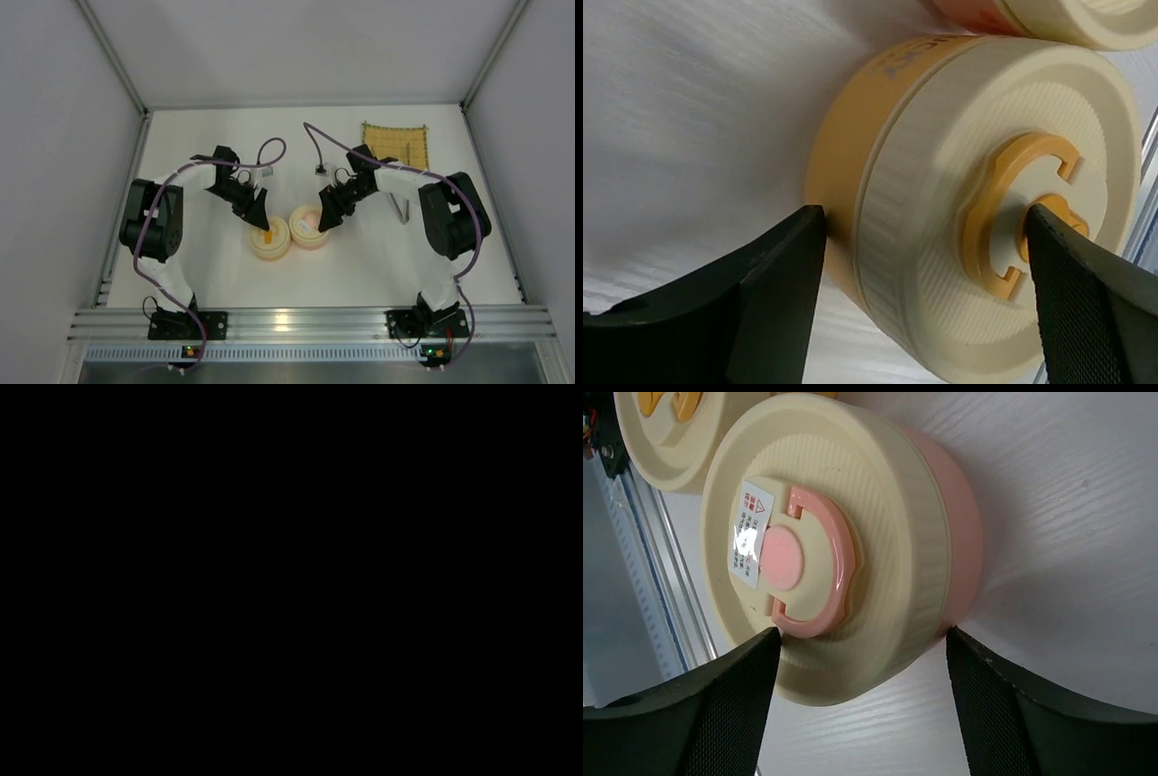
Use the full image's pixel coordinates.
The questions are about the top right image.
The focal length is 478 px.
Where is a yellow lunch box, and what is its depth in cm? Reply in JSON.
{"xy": [926, 181], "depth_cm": 12.3}
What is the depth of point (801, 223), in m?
0.13
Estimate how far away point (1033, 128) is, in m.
0.14
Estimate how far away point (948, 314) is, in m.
0.14
